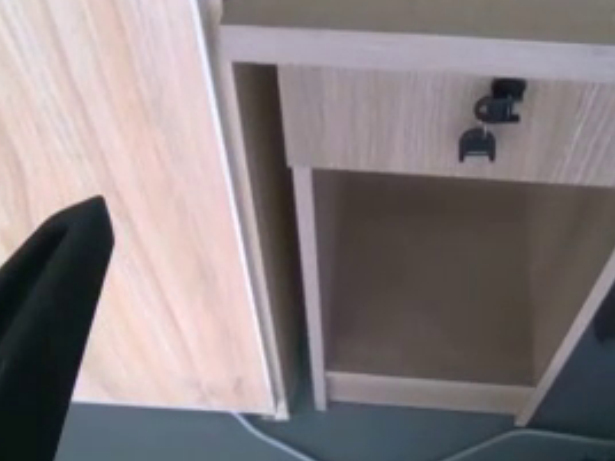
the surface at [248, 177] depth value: 58.0 centimetres
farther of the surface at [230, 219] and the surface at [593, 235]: the surface at [593, 235]
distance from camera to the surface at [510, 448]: 101.0 centimetres
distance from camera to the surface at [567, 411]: 103.4 centimetres
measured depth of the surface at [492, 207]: 107.3 centimetres
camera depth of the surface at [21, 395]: 9.6 centimetres
